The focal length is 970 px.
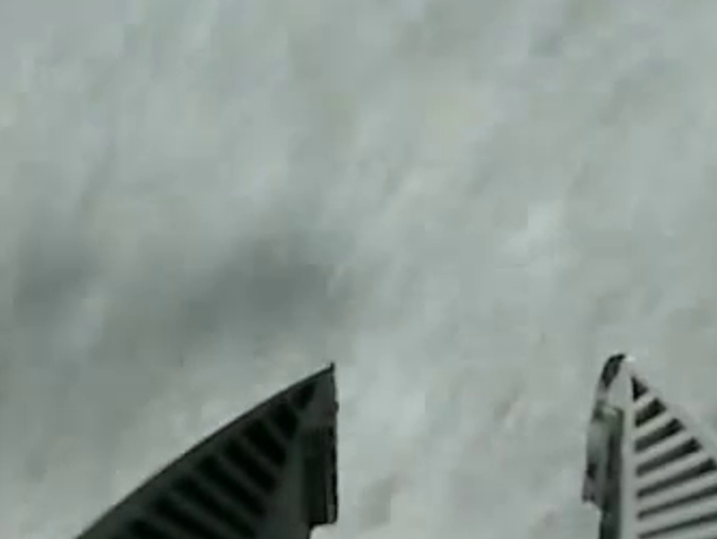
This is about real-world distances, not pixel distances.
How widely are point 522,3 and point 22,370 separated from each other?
0.377 ft

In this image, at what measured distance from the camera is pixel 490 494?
0.180m

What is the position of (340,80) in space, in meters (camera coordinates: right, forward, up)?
(-0.003, 0.166, 0.032)

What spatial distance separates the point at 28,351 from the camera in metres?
0.187

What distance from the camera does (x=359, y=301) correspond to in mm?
175

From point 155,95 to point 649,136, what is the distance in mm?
85

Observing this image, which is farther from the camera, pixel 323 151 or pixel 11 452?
pixel 11 452

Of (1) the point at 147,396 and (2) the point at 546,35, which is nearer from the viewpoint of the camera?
(2) the point at 546,35

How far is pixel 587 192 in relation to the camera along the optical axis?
6.47 inches

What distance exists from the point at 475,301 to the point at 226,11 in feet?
0.217

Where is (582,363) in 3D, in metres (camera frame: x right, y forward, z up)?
(0.040, 0.172, -0.017)

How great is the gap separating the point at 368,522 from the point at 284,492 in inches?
3.10

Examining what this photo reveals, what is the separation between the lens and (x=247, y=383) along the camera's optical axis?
0.598 ft

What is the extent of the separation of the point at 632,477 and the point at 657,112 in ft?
0.255

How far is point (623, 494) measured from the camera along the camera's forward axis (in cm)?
10.0

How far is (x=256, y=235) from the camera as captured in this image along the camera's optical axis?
175 mm

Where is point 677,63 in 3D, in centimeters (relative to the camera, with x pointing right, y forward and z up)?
(5.2, 15.7, 3.4)

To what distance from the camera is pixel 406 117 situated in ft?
0.543

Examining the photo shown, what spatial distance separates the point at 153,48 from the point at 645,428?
10.6cm

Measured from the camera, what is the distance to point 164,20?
6.60 inches
